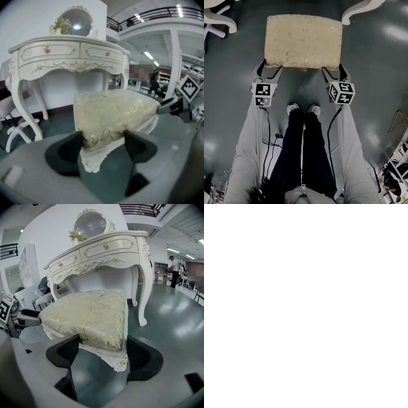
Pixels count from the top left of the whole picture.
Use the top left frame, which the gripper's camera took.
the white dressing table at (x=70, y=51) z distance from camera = 276 millimeters
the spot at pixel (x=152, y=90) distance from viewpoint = 2104 millimeters
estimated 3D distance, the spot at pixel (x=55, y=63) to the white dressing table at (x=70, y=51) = 114 millimeters
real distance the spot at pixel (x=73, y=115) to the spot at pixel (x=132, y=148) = 803 millimeters
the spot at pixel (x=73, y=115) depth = 738 millimeters
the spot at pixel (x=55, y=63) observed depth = 256 millimeters
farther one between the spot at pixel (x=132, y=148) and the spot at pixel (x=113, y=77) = The spot at pixel (x=113, y=77)
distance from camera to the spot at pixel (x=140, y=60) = 4350 millimeters
